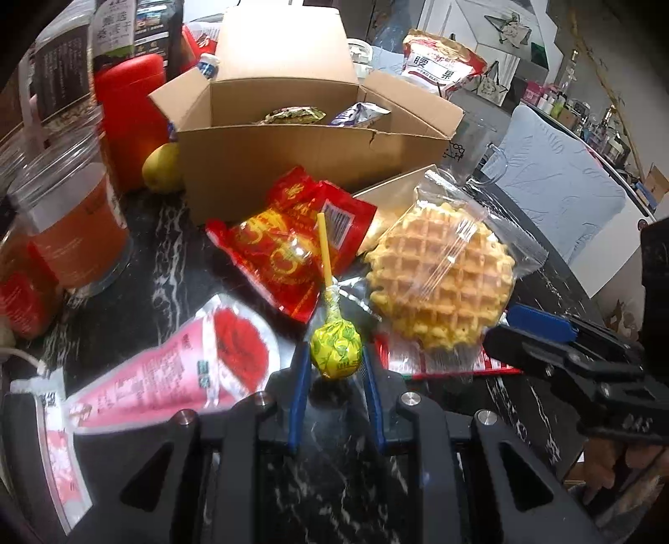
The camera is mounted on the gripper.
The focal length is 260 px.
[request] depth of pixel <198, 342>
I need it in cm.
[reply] 13.2
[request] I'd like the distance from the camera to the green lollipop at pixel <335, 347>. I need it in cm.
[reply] 11.1
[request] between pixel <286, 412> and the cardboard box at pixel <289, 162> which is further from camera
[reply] cardboard box at pixel <289, 162>
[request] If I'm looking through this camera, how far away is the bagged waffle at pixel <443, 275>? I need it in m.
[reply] 0.133
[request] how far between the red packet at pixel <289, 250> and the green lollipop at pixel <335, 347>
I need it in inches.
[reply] 2.8
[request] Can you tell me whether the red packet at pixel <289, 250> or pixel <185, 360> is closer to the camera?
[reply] pixel <185, 360>
